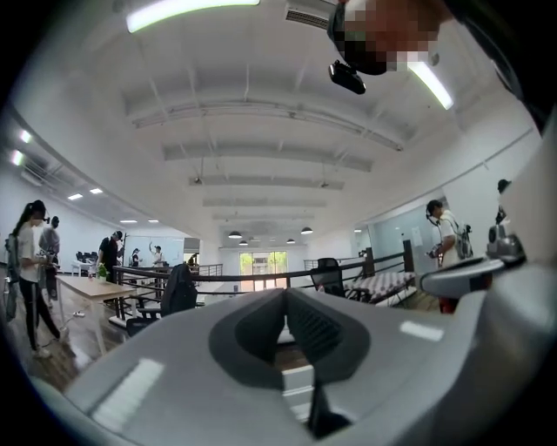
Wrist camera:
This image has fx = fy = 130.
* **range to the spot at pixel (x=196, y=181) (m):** 2.41
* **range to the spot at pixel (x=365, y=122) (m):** 1.75
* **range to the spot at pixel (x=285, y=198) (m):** 4.94
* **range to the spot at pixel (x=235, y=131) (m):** 2.17
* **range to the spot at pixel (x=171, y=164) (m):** 2.45
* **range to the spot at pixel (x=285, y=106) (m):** 1.57
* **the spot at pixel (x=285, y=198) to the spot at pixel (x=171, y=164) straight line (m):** 3.80
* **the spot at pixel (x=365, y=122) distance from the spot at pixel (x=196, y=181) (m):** 3.49
